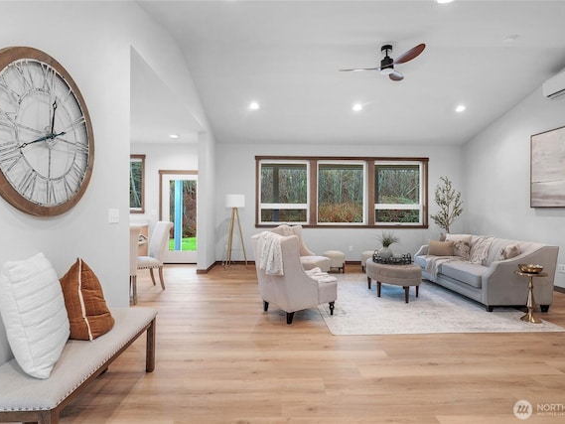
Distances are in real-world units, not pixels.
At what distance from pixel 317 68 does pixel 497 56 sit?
8.34 ft

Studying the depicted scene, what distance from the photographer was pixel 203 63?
4.55m

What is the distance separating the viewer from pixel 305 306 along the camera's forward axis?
3440mm

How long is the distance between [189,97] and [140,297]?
299 centimetres

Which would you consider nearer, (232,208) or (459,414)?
(459,414)

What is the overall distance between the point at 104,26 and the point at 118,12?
308 millimetres

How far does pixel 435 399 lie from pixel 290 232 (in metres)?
3.85

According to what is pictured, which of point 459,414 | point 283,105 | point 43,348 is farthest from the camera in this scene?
point 283,105

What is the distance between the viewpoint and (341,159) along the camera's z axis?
714 cm

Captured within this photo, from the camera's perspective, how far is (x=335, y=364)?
2.47 metres

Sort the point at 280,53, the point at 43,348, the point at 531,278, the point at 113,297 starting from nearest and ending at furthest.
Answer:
the point at 43,348 → the point at 113,297 → the point at 531,278 → the point at 280,53

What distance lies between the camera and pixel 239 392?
2.10m

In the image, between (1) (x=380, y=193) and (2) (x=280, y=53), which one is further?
(1) (x=380, y=193)

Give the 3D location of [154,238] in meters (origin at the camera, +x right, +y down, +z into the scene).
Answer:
(-2.02, 0.42, 5.00)

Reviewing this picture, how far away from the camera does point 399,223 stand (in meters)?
7.14

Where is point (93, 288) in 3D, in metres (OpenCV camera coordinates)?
(-1.15, 0.47, 1.94)

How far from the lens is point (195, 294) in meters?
4.58

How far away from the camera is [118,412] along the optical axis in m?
1.90

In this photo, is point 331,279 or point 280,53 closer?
point 331,279

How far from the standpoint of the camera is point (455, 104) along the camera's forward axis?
18.4ft

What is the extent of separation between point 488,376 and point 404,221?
520cm

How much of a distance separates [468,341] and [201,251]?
459 centimetres

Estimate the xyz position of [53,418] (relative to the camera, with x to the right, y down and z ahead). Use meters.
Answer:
(-0.96, 0.87, 1.34)
